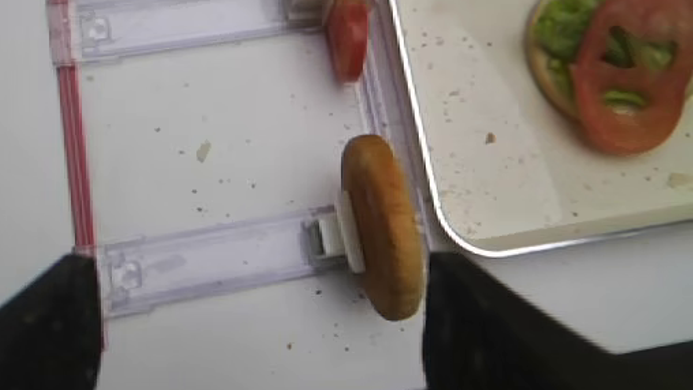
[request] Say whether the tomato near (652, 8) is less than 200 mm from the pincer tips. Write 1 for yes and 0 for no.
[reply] 0
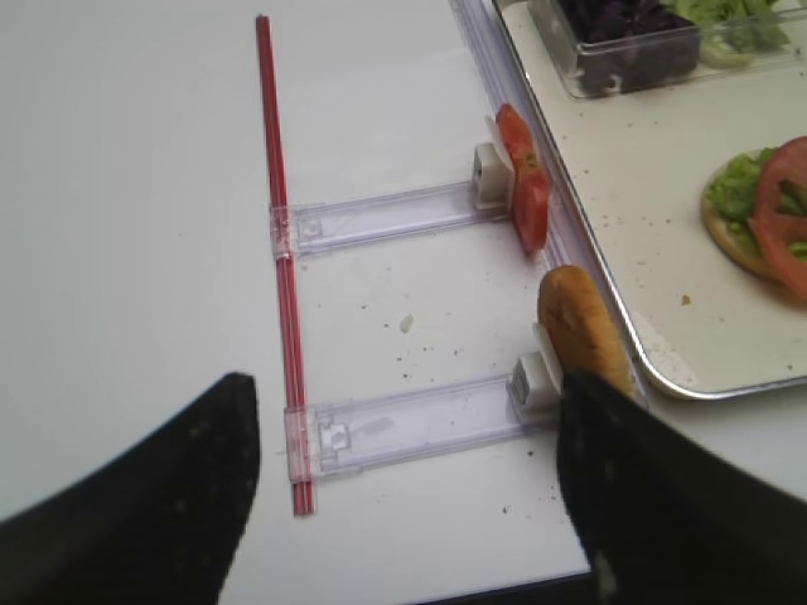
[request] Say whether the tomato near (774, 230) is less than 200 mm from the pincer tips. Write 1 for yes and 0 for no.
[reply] 0
